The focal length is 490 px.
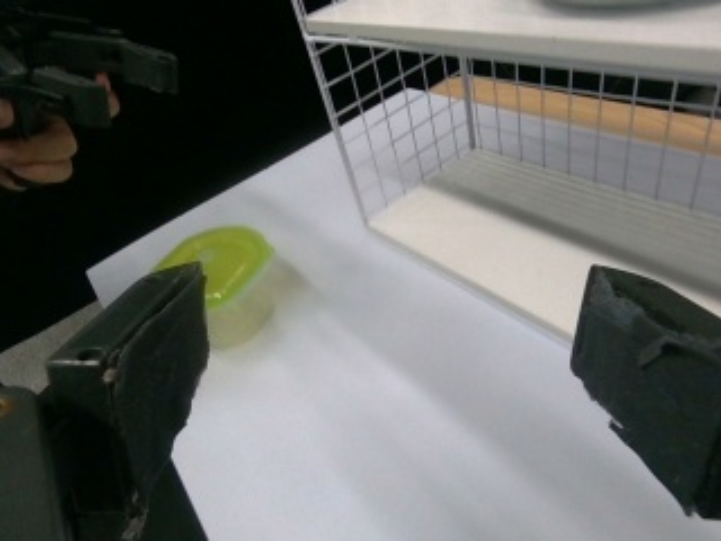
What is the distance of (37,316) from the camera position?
126.5cm

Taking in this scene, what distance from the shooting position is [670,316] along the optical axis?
0.073m

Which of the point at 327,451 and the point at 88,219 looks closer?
the point at 327,451

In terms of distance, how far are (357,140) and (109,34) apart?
355 mm

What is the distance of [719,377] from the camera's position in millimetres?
63

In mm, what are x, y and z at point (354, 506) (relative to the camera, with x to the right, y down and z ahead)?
(-3, 136, 283)

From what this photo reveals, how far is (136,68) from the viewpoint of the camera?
31.9 centimetres

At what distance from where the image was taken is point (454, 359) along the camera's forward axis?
13.54 inches

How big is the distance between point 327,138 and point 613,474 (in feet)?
1.704

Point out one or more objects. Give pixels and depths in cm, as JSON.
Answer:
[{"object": "green container", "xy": [224, 276], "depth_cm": 38.2}]

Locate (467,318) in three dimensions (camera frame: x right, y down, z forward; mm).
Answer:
(79, 36, 369)

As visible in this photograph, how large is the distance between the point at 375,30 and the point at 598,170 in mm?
271

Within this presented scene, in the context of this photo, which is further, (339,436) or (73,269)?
(73,269)

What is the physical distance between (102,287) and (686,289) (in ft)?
1.727

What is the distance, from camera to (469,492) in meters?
0.274

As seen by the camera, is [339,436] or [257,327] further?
[257,327]

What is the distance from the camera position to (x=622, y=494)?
10.08 inches

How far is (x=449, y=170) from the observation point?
1.648 feet
